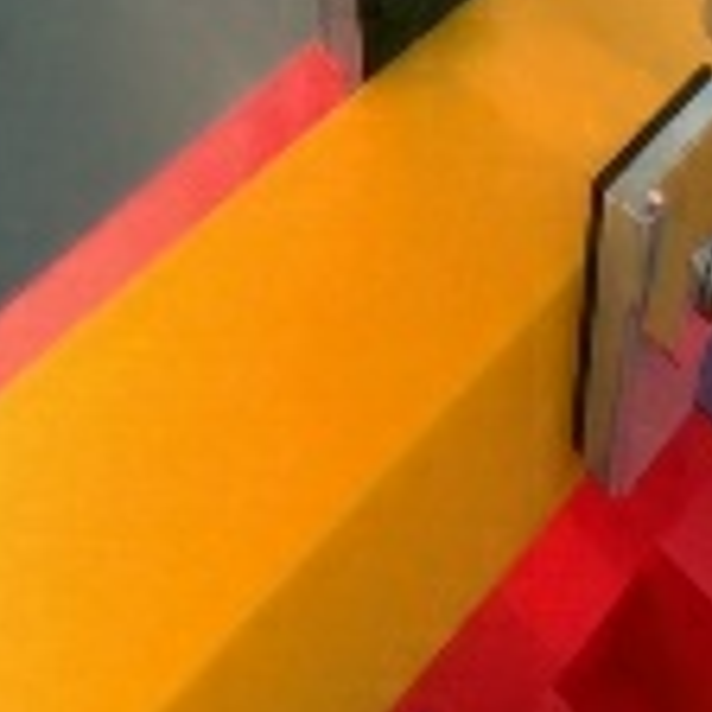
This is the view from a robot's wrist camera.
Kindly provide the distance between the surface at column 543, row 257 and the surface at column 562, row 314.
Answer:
~0.5 cm
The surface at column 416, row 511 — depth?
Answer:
~10.8 cm
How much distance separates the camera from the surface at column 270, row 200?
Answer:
~12.1 cm
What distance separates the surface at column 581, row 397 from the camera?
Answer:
~12.5 cm
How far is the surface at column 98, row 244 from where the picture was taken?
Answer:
~24.4 cm
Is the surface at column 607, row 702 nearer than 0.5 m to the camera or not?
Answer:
yes
